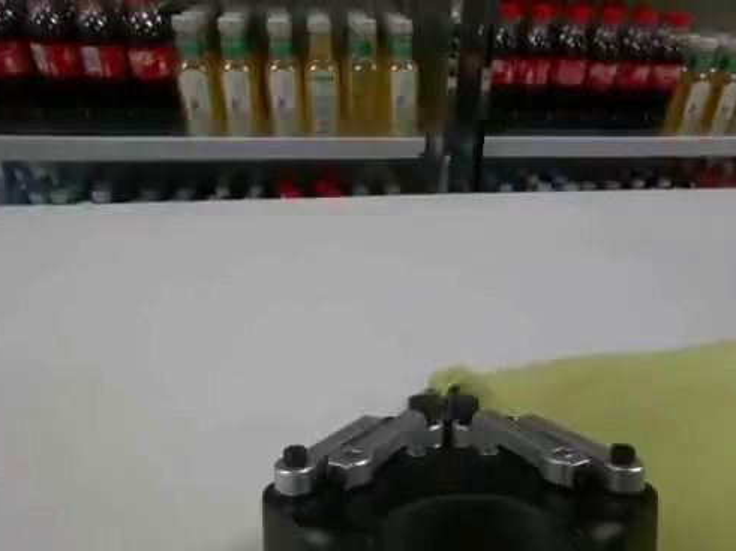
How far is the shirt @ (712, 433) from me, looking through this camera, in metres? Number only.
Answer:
0.206
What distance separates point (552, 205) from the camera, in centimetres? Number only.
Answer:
44.7
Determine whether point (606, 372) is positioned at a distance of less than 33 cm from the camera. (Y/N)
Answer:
Y.
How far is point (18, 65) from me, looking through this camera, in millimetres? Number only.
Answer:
832
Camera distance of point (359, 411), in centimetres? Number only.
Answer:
22.1
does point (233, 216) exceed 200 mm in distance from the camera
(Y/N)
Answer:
Y.
